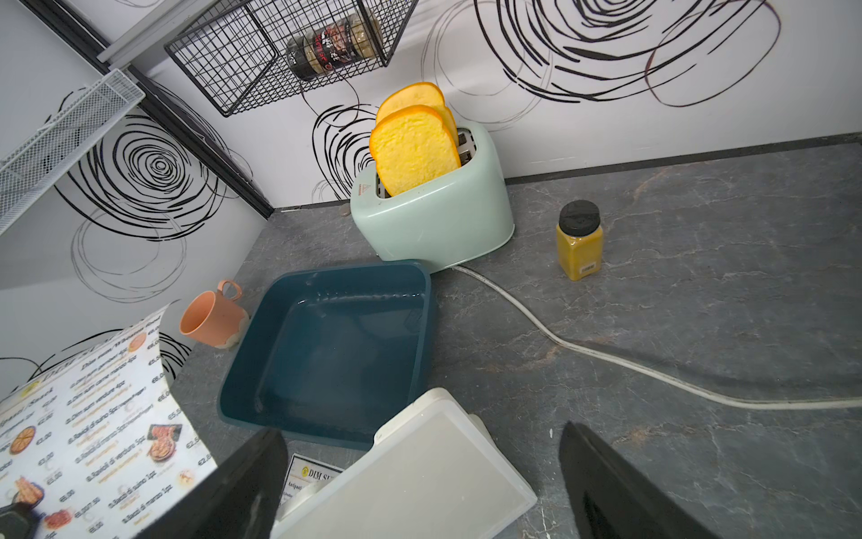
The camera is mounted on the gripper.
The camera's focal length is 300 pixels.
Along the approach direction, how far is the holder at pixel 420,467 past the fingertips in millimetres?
77

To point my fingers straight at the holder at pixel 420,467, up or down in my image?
down

